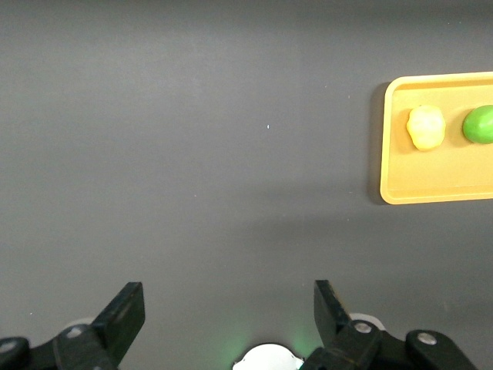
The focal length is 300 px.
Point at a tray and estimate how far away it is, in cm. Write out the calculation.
Position in the image: (454, 171)
Endpoints: (436, 75), (436, 201)
Apparent span = 201 - 75 = 126 px
Real span ≈ 26.4 cm
Depth = focal length · real span / apparent span = 300 · 26.4 / 126 = 62.9 cm
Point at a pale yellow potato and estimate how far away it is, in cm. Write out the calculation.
Position in the image: (427, 125)
Endpoints: (418, 106), (435, 147)
Apparent span = √((435 - 418)² + (147 - 106)²) = 44 px
Real span ≈ 9.0 cm
Depth = focal length · real span / apparent span = 300 · 9.0 / 44 = 61.4 cm
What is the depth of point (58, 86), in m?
0.607
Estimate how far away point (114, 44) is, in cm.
58.9
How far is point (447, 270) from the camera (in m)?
0.721
